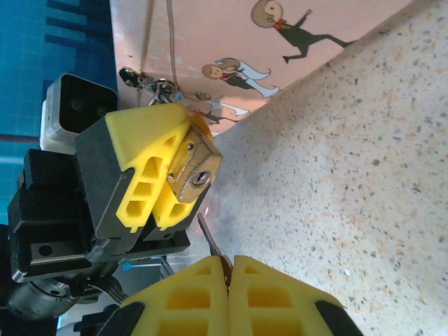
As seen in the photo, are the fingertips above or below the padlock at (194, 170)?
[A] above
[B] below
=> B
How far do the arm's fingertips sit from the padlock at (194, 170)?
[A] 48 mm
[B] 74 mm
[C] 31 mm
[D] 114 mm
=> A
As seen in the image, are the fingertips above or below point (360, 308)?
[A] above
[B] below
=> A
